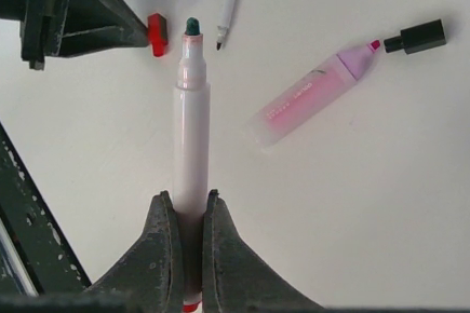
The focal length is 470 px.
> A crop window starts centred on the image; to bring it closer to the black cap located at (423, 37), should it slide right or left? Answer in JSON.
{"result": "right"}
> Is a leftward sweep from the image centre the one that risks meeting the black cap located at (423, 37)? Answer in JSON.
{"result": "no"}
